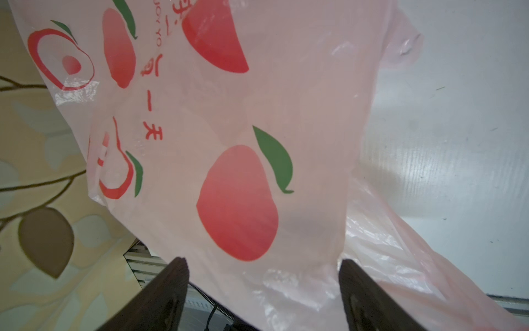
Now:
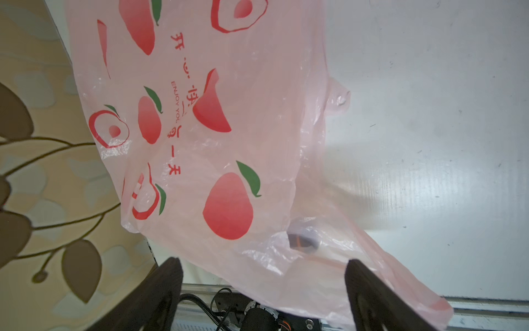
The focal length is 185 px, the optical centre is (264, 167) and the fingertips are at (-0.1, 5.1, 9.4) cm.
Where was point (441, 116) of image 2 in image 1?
out of view
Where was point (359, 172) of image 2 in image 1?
[405, 150]
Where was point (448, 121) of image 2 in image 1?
out of view
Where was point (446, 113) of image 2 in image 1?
out of view
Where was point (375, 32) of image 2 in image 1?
out of view
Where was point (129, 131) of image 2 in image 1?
[94, 67]
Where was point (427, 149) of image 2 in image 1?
[504, 128]
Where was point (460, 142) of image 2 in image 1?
out of view
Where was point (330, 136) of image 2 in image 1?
[379, 98]
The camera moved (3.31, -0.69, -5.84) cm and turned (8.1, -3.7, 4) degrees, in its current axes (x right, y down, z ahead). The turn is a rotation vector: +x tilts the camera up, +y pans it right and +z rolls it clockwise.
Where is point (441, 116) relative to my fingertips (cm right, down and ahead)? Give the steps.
Same point in image 1: out of view, so can't triangulate
Estimated depth: about 20.0 cm
Right of the camera: about 19.2 cm
Down from the camera: about -5.1 cm
Offset = (right, down, depth) - fingertips = (19.2, -5.1, 20.0) - (-0.1, 5.1, 9.4) = (19.3, -10.2, 10.6) cm
Between the fingers? no
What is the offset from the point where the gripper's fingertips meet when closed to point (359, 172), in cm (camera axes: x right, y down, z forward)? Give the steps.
Same point in image 1: (405, 150)
Lens distortion: small
Without the rotation = (405, 150) rotated by (-8.1, 3.7, -4) degrees = (423, 165)
Parallax in x = 423 - 359 = 64 px
Pixels from centre = 423 - 264 = 159 px
Depth = (focal length * move right - pixels from centre * move ahead) / parallax = (185 * 3.31 - 159 * (-5.84)) / 64 = (612.35 - (-928.56)) / 64 = 1540.91 / 64 = 24.1 cm
Right of the camera = (x - centre x) * depth / focal length = (359 - 264) * 24.1 / 185 = 12.4 cm
Down from the camera = (y - centre y) * depth / focal length = (172 - 167) * 24.1 / 185 = 0.7 cm
Offset = (right, down, depth) - fingertips = (12.4, 0.7, 24.1) - (-0.1, 5.1, 9.4) = (12.5, -4.4, 14.7) cm
Between the fingers? no
